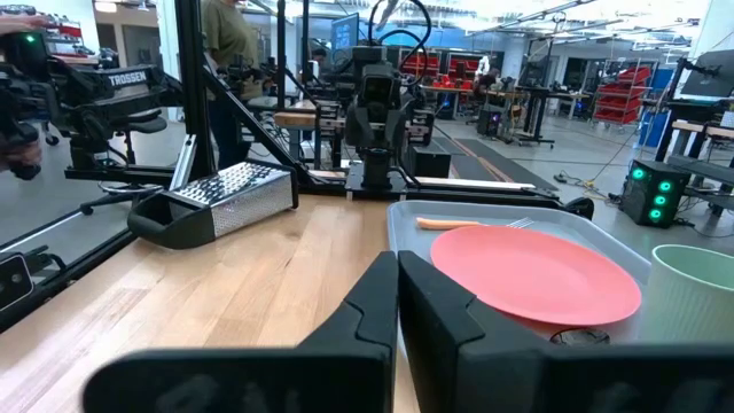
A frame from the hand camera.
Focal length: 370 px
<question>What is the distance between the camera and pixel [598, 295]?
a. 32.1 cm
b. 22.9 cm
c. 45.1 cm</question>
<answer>c</answer>
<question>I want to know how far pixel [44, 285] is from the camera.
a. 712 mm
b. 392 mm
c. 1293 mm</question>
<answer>b</answer>
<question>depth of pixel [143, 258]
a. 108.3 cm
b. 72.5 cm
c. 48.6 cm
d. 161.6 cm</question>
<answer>c</answer>
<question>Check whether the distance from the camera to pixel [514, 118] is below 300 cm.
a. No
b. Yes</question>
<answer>a</answer>
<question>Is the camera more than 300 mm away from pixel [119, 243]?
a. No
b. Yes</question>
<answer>b</answer>
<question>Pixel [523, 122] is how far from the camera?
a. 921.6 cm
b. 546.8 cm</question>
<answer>b</answer>
